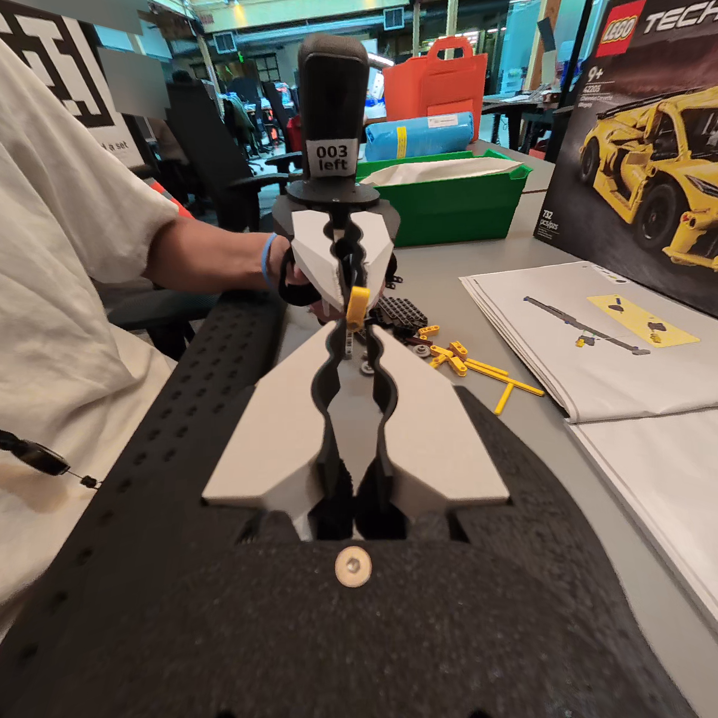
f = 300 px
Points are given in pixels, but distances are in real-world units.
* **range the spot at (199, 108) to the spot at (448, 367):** 153.1 centimeters
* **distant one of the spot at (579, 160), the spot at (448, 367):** The spot at (579, 160)
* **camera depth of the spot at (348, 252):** 22.7 centimeters
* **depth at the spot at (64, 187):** 29.3 centimeters
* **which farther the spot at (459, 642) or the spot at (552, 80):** The spot at (552, 80)
